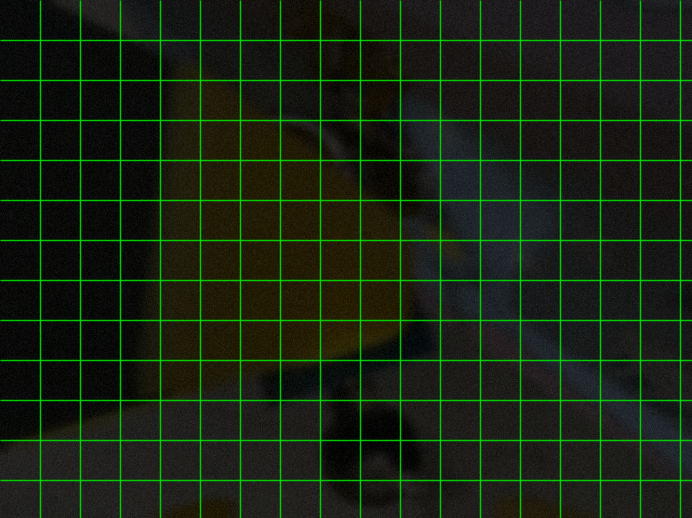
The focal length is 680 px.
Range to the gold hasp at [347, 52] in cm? about 10.3 centimeters
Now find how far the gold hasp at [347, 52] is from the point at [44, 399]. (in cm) about 6.5 centimeters
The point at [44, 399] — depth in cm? about 6.5 centimeters
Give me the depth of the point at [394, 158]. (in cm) about 11.4 centimeters
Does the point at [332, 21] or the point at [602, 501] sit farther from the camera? the point at [602, 501]
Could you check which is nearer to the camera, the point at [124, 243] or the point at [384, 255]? the point at [124, 243]
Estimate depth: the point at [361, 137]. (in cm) about 11.6 centimeters
